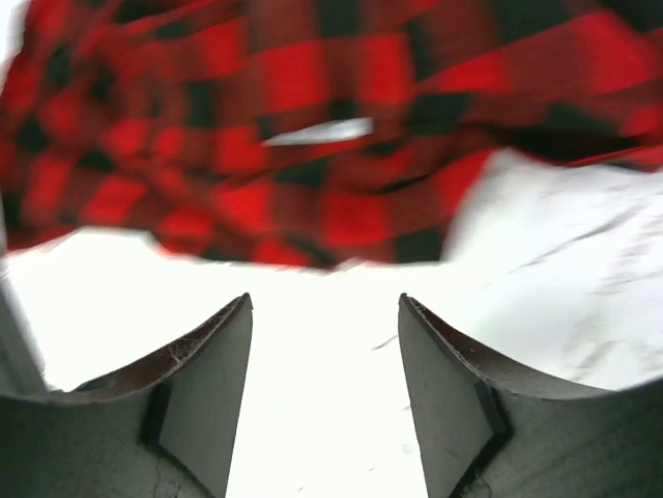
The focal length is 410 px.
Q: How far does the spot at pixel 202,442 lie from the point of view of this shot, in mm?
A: 90 millimetres.
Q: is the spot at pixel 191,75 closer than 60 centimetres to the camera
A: Yes.
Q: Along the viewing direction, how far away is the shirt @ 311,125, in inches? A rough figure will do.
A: 11 inches.
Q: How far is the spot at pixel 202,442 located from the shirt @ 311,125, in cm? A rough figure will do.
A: 24 centimetres.
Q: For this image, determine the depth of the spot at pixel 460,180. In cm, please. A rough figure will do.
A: 27 centimetres.
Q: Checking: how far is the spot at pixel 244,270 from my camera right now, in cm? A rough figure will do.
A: 34 centimetres.
